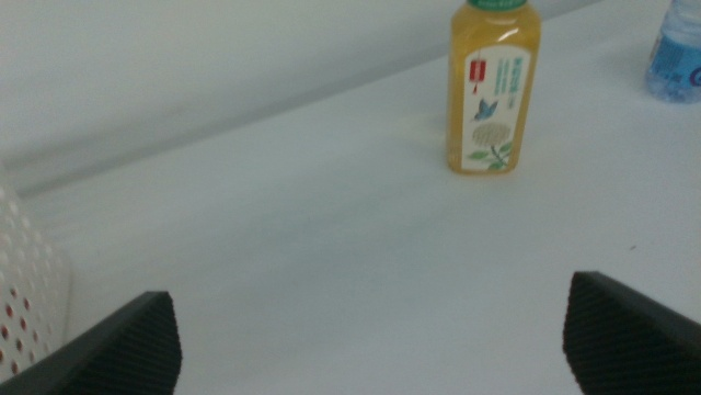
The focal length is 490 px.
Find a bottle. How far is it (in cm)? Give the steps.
Location: (495, 26)
Endpoints: (447, 84), (531, 89)
Apparent span = √((531 - 447)² + (89 - 84)²) = 84 px
True span ≈ 6.0 cm
Depth = focal length · true span / apparent span = 490 · 6.0 / 84 = 35.0 cm
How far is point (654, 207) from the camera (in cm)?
38.9
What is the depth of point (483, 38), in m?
0.334
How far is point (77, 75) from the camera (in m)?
0.463
